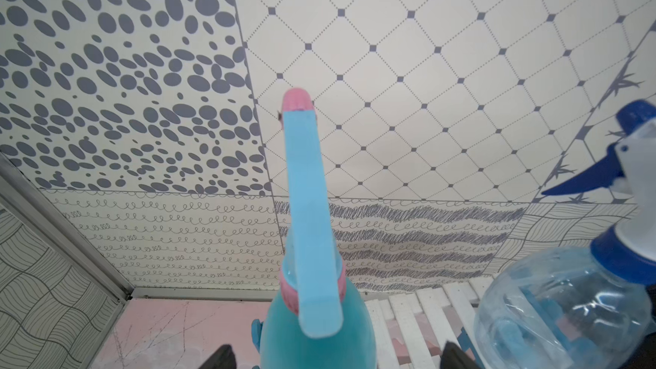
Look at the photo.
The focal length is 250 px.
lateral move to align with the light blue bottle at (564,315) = 14.6 centimetres to the right
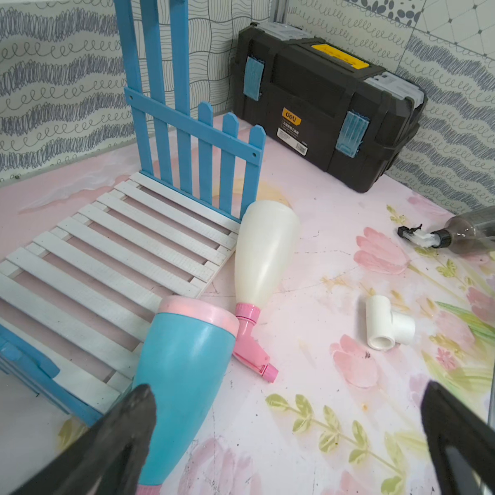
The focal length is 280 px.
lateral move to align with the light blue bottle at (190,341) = 8.6 centimetres to the left
